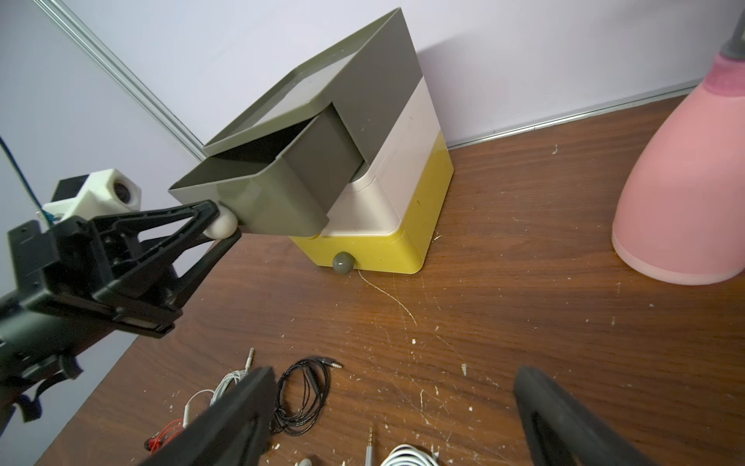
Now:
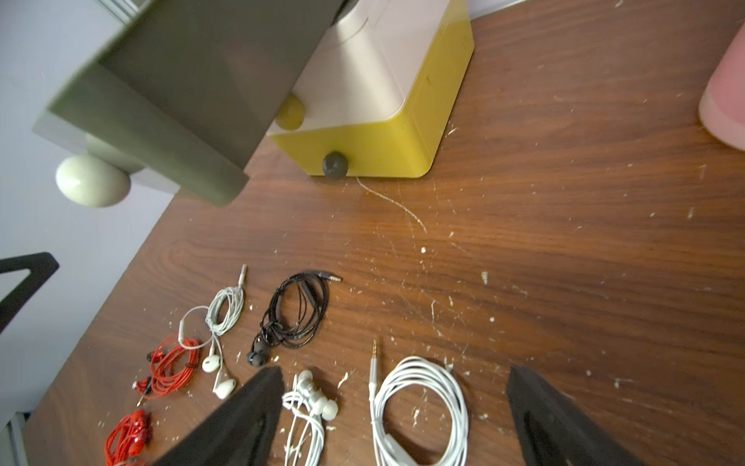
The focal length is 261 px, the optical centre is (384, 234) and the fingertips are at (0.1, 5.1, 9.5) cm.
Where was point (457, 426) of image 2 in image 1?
out of view
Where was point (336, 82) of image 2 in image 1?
[349, 211]
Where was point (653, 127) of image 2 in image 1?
[583, 250]
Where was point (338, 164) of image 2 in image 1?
[346, 262]
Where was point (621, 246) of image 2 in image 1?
[567, 346]
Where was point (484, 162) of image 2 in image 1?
[463, 266]
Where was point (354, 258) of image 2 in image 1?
[354, 346]
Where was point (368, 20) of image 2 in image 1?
[375, 177]
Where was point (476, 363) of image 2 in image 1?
[458, 451]
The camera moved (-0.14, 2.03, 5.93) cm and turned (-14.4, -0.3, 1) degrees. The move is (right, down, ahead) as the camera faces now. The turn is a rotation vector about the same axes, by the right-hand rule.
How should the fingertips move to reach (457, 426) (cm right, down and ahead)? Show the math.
Same point in image 1: out of view, so can't triangulate
Depth ≈ 16.3 cm
Right of the camera ≈ 4.5 cm
Down from the camera ≈ 11.2 cm
Offset = (right, down, depth) - fingertips = (4.5, 11.2, 16.3) - (0.1, 5.1, 9.5) = (4.4, 6.1, 6.8) cm
Between the fingers? no
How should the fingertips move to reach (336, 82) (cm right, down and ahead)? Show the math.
Same point in image 1: (349, 211)
Lens distortion: small, but non-square pixels can throw off triangulation
Depth ≈ 20.1 cm
Right of the camera ≈ -3.8 cm
Down from the camera ≈ -10.9 cm
Offset = (right, down, depth) - fingertips = (-3.8, -10.9, 20.1) - (0.1, 5.1, 9.5) = (-3.9, -16.0, 10.6) cm
Between the fingers? no
